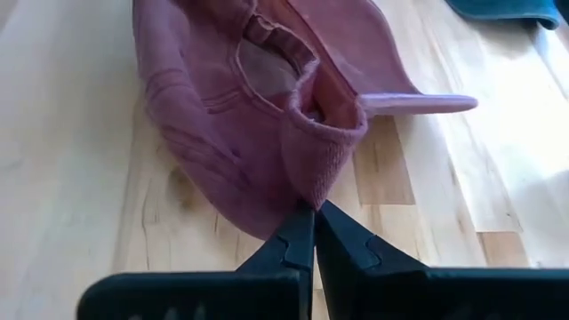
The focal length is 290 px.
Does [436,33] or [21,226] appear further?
[436,33]

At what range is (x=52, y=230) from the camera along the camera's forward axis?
0.14m

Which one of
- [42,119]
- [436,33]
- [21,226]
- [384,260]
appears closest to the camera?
[384,260]

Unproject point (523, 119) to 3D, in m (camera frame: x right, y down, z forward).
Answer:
(0.224, -0.040, 0.274)

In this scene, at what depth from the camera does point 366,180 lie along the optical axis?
0.650 feet

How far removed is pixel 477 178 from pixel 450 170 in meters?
0.03

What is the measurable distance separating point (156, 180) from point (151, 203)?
0.045 ft

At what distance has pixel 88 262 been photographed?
137mm

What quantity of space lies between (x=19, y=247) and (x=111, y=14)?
6.43 inches

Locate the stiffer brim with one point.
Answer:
(418,103)

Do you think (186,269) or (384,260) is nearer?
(384,260)

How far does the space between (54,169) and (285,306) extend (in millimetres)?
171

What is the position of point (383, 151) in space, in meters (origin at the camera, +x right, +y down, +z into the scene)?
(0.069, -0.007, 0.213)

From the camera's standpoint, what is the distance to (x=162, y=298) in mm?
34

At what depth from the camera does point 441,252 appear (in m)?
0.19

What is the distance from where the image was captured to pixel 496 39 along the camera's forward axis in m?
0.33

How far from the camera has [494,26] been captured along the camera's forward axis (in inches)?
13.37

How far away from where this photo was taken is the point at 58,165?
0.15 m
